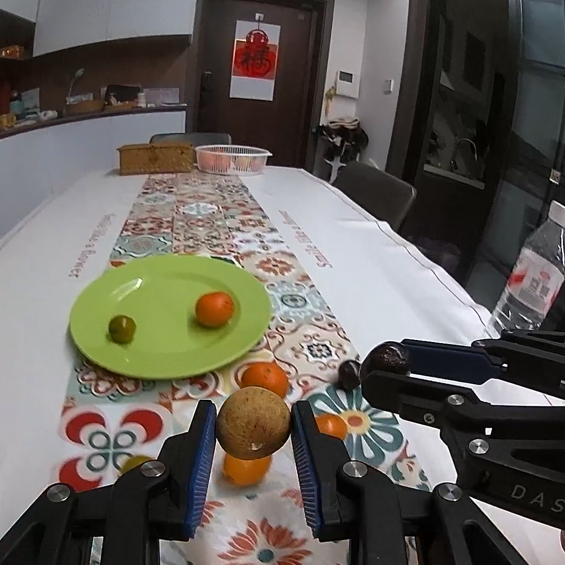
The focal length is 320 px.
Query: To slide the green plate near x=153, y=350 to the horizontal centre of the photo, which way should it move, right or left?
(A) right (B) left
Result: (A) right
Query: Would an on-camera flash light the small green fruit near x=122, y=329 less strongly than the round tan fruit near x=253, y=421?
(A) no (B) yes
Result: (B) yes
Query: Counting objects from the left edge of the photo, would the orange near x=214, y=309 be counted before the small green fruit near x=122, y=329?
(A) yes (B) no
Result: (B) no
